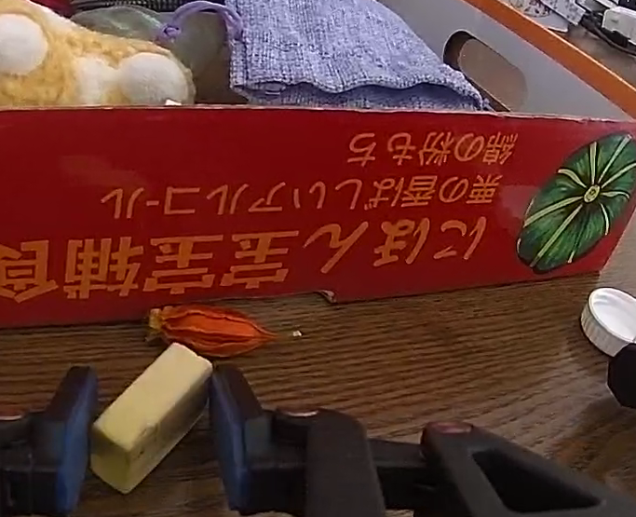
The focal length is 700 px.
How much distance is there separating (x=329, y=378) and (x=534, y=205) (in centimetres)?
9.4

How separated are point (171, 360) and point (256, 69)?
11.3 cm

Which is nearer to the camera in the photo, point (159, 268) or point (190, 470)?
point (190, 470)

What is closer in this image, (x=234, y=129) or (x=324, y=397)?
(x=234, y=129)

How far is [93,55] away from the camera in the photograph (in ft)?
0.72

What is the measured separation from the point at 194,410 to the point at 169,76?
12.0cm

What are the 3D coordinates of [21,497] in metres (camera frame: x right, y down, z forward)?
(-0.041, 0.036, 0.091)

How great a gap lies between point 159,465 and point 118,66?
0.436 ft

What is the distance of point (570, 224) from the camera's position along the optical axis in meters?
0.25

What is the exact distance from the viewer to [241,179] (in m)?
0.18

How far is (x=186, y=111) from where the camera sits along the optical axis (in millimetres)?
158

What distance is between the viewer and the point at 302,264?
0.21 meters

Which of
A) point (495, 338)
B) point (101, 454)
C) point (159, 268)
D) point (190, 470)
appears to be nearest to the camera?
point (101, 454)

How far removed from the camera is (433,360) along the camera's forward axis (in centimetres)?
21.9

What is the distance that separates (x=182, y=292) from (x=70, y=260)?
35 mm

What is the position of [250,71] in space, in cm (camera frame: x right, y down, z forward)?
(-2.1, -6.2, 22.7)

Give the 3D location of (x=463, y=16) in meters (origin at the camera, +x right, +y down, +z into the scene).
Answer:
(0.082, -0.126, 0.353)

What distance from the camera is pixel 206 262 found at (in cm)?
19.2

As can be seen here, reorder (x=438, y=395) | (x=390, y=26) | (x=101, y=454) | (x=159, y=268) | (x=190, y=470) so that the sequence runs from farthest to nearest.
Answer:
(x=390, y=26) → (x=438, y=395) → (x=159, y=268) → (x=190, y=470) → (x=101, y=454)

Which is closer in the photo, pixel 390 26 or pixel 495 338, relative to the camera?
pixel 495 338

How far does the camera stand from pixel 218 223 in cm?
18.4

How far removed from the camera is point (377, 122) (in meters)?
0.18

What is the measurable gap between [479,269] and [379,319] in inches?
1.72
